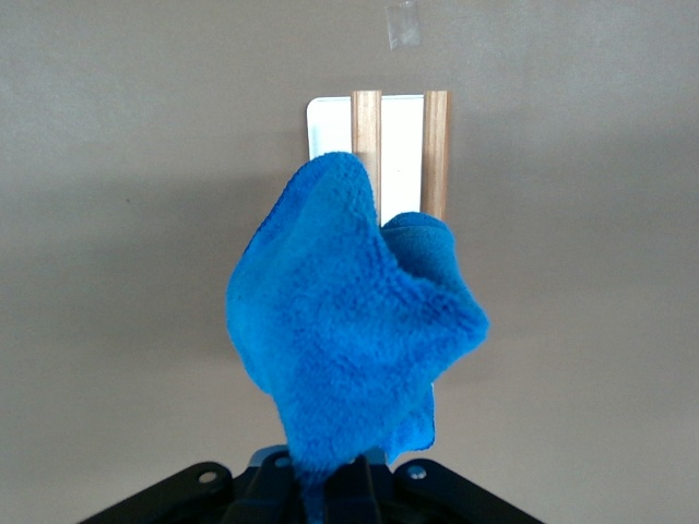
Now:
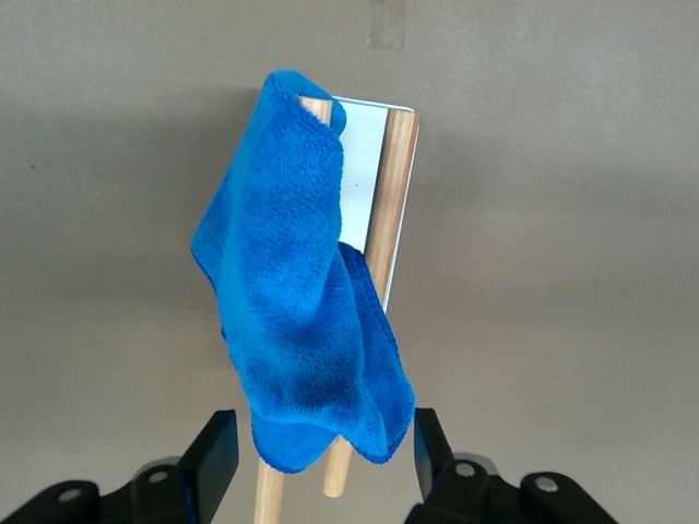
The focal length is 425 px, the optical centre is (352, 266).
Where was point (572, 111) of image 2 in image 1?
[583, 71]
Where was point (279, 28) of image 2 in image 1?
[314, 48]
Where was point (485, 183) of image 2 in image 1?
[513, 150]
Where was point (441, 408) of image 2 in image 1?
[505, 367]
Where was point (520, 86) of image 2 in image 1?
[531, 58]
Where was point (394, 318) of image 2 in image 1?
hidden
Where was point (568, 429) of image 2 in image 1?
[632, 372]
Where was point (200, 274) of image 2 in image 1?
hidden
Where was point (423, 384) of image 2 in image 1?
[484, 346]
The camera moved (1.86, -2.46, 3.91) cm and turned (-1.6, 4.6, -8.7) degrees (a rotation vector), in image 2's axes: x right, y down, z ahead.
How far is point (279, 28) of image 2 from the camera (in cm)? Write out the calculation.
Match in image 1: (314, 48)
Lens distortion: small
Corrected for the turn = (314, 48) rotated by (1.6, -4.6, 8.7) degrees = (314, 25)
Shift in x = 314 - 279 = 35 px
Pixels from centre = 314 - 352 = -38 px
Depth = (focal length · move right - pixels from centre · move ahead) / shift = (425 · 1.86 - (-38) · 3.91) / 35 = (790.5 - (-148.58)) / 35 = 939.08 / 35 = 26.8 cm
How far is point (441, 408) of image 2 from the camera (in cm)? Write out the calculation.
Match in image 1: (505, 367)
Lens distortion: small
Corrected for the turn = (505, 367) rotated by (1.6, -4.6, 8.7) degrees = (451, 371)
Shift in y = 371 - 408 = -37 px
Pixels from centre = 371 - 266 = 105 px
Depth = (focal length · move down - pixels from centre · move ahead) / shift = (425 · (-2.46) - 105 · 3.91) / (-37) = (-1045.5 - 410.55) / (-37) = -1456.05 / (-37) = 39.4 cm
